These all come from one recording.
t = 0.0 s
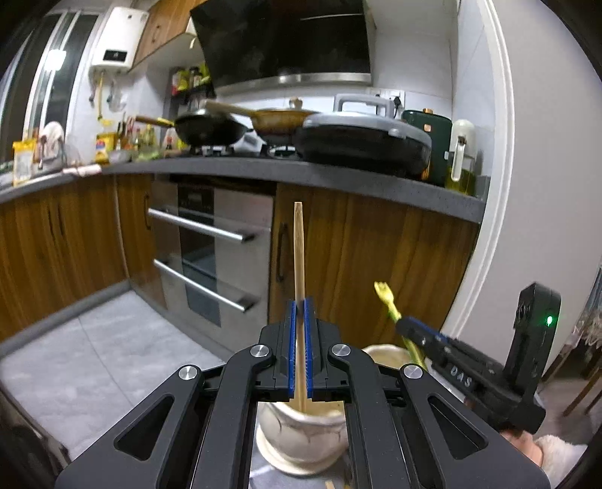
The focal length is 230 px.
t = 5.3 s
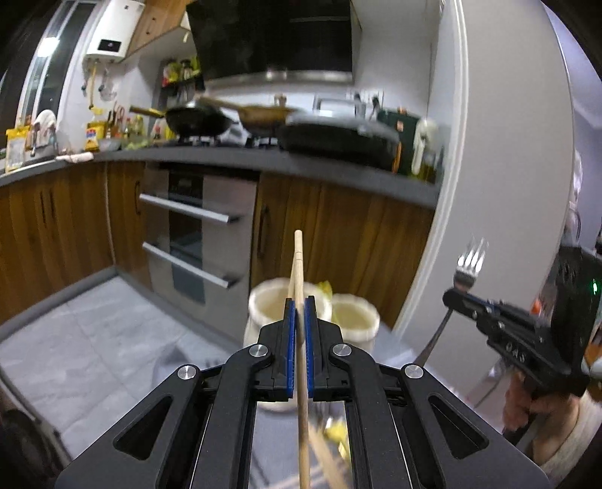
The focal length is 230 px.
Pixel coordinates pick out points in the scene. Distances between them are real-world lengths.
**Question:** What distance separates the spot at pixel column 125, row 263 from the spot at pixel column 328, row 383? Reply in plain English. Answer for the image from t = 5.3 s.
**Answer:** The distance of the spot at pixel column 125, row 263 from the spot at pixel column 328, row 383 is about 1413 mm.

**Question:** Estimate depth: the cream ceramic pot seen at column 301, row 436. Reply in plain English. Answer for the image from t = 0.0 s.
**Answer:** The cream ceramic pot seen at column 301, row 436 sits 125 mm from the camera.

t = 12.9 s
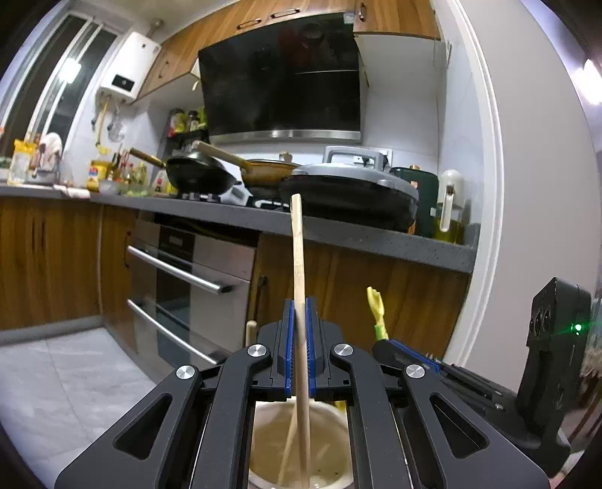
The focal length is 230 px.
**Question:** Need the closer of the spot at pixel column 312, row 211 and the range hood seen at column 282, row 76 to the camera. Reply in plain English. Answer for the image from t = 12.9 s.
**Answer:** Of the spot at pixel column 312, row 211 and the range hood seen at column 282, row 76, the one in front from the camera's view is the spot at pixel column 312, row 211.

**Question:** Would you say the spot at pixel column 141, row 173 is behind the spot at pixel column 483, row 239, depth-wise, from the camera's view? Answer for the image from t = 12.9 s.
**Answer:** Yes.

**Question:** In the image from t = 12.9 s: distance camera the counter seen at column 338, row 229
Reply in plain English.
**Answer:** The depth of the counter seen at column 338, row 229 is 409 mm.

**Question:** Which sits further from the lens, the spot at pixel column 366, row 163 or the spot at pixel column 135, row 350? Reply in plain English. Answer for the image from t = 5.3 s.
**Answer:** Between the spot at pixel column 135, row 350 and the spot at pixel column 366, row 163, the more distant from the lens is the spot at pixel column 135, row 350.

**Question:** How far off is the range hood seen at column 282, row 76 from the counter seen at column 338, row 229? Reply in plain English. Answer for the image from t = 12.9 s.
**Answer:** The counter seen at column 338, row 229 and the range hood seen at column 282, row 76 sit about 888 mm from each other.

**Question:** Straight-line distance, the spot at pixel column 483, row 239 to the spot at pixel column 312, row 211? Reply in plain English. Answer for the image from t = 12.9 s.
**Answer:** Measured in 3D, the distance from the spot at pixel column 483, row 239 to the spot at pixel column 312, row 211 is 310 mm.

